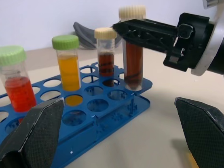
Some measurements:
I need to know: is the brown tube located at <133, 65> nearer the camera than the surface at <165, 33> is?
No.
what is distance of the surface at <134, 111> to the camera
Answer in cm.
Approximately 25.3 cm.
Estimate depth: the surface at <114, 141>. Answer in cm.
Depth: 20.6 cm.
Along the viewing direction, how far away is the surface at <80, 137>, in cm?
It's 17.9 cm away.
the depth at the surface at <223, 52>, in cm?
I'd say 15.8 cm.
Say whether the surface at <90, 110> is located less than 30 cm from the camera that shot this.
Yes.
